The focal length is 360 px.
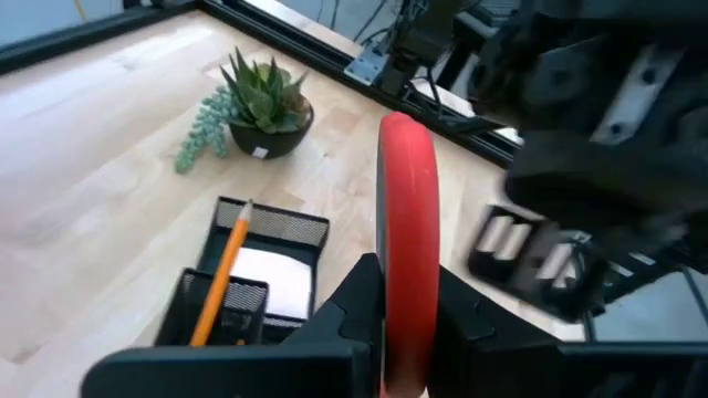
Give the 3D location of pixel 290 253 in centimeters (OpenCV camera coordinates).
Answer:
(-6.6, 5.1, 35.7)

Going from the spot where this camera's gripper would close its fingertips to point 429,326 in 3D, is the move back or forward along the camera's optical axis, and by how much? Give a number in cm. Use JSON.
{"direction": "back", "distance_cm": 4.1}

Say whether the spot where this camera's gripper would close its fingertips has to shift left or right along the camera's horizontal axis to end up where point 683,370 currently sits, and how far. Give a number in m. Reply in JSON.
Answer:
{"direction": "right", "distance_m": 0.022}

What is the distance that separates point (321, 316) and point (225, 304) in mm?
183

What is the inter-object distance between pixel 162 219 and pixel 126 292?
77 mm

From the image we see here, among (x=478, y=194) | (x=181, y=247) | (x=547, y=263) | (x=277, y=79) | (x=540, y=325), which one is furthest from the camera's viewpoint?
(x=478, y=194)

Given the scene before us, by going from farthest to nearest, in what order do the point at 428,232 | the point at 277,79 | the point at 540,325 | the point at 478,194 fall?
the point at 478,194, the point at 540,325, the point at 277,79, the point at 428,232

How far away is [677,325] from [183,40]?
2515mm

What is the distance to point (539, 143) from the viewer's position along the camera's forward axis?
0.121 meters

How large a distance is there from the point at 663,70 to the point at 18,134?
1.588 feet

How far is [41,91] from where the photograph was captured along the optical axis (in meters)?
0.386

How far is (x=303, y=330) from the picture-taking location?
0.063 meters

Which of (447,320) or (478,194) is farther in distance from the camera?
(478,194)

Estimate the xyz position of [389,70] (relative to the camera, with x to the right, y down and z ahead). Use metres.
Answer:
(0.054, -0.216, 0.585)

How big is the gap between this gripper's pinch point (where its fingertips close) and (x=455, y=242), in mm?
365

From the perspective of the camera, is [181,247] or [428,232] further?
[181,247]

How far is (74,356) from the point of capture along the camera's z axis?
9.75 inches

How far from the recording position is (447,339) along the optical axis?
0.221ft

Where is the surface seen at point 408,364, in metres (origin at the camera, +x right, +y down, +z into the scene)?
(0.010, 0.032, 0.071)

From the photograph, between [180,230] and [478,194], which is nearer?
[180,230]

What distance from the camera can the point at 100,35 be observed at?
46.9cm

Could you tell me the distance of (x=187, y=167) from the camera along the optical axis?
15.10 inches

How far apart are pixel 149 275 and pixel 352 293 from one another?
286 millimetres

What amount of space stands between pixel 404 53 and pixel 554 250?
480 mm

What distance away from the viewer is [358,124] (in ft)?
1.808

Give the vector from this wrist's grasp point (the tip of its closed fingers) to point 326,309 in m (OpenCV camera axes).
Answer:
(-0.016, 0.002, -0.039)

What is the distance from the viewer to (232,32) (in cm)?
59.9
